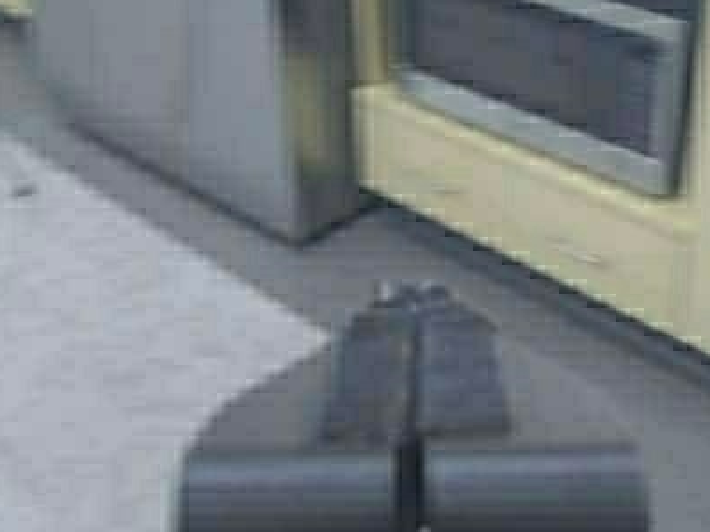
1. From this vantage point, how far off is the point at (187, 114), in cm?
225.2 cm
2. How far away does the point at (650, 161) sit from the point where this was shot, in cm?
178.0 cm
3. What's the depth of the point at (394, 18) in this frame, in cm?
204.5 cm
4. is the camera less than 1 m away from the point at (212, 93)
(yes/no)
No
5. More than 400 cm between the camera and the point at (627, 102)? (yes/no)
No
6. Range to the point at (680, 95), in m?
1.694 m
